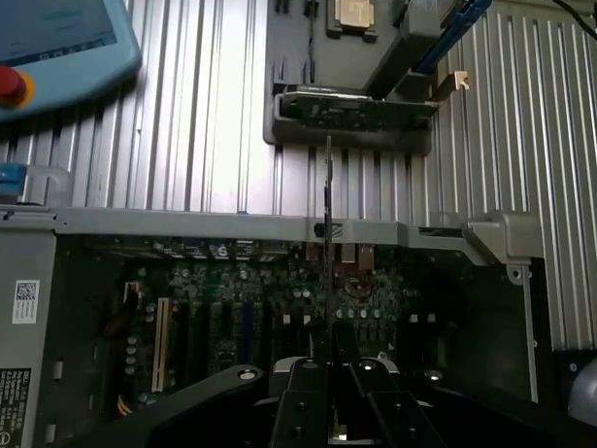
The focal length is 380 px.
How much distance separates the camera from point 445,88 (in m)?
0.370

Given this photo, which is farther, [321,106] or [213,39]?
[213,39]

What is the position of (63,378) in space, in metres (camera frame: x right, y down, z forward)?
(-0.157, 0.103, 0.252)

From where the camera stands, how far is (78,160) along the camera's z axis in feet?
1.308

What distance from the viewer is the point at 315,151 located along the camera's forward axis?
17.63 inches

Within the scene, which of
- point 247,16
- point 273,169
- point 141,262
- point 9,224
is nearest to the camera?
point 9,224

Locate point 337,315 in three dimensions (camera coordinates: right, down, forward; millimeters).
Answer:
(40, 94, 395)

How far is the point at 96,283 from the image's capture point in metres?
0.306

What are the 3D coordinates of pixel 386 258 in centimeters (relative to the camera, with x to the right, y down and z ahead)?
(9.7, 3.7, 42.1)

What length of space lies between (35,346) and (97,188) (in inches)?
8.32

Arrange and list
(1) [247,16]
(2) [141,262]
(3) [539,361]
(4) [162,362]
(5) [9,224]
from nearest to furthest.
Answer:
(5) [9,224] → (3) [539,361] → (4) [162,362] → (2) [141,262] → (1) [247,16]

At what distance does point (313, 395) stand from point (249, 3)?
492mm

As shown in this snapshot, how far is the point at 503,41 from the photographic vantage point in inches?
20.57

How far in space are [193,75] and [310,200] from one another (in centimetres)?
19.6

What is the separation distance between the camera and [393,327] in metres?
0.409

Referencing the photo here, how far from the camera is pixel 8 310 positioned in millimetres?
224

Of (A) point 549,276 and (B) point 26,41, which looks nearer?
(B) point 26,41

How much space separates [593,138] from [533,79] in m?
0.117

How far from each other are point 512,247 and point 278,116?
0.255 m

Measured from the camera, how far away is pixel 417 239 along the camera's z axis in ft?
0.945

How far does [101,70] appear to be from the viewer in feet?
1.266

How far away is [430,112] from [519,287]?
0.201 meters

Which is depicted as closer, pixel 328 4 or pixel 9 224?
pixel 9 224
